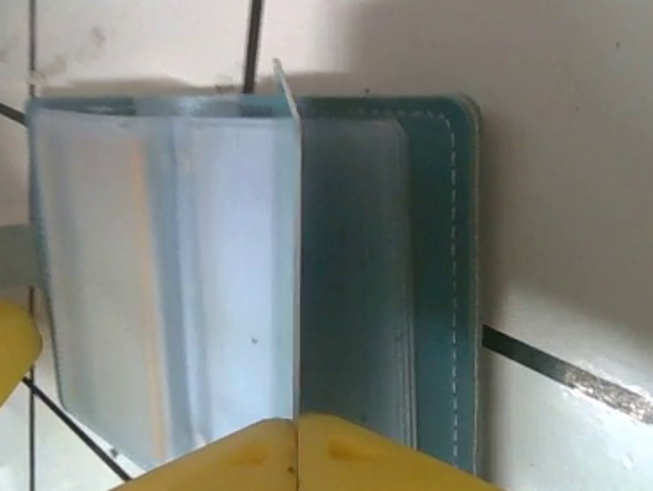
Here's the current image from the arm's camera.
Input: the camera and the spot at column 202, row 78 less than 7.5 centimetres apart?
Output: No
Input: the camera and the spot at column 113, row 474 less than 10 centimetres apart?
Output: No
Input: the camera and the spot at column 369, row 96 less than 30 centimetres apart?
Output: Yes
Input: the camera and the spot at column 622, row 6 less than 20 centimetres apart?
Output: Yes
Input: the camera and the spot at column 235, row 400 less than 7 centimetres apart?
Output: No
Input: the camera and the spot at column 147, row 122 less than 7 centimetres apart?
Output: No
